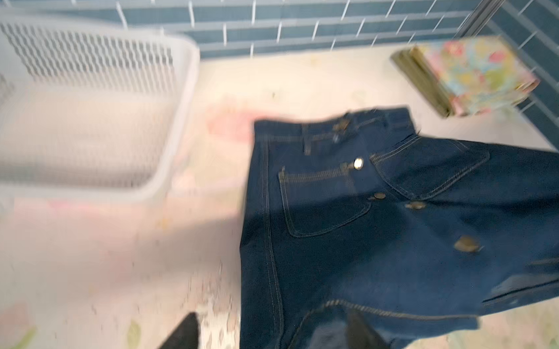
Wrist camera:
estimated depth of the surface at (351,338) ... 81 millimeters
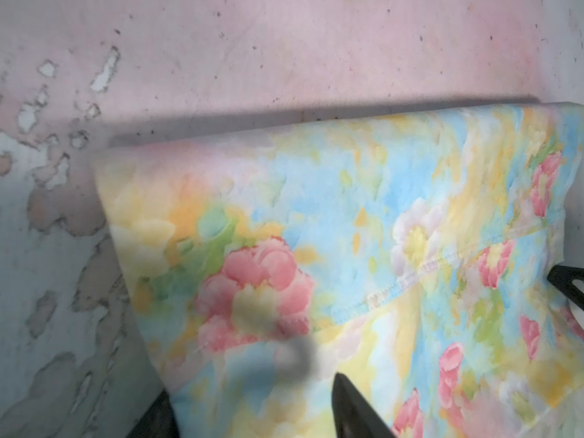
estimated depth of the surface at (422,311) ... 143 millimeters
